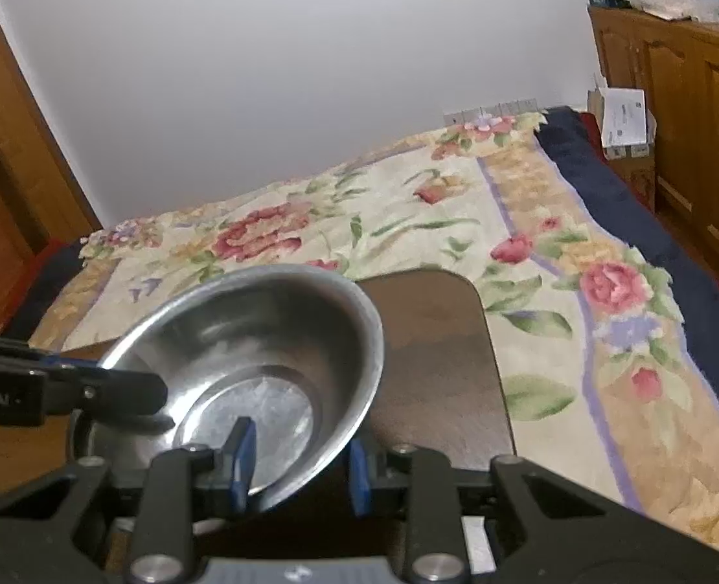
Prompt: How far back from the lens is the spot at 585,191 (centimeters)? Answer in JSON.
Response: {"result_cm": 84.6}

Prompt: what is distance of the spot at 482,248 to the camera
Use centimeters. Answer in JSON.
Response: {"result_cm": 79.3}

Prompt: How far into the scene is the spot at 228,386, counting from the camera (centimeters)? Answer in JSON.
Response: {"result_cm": 19.3}

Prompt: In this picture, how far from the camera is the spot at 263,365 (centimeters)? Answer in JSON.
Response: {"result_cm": 19.3}

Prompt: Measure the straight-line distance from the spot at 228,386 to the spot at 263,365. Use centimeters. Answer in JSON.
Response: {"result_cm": 1.8}

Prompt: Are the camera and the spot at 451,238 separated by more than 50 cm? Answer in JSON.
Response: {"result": true}

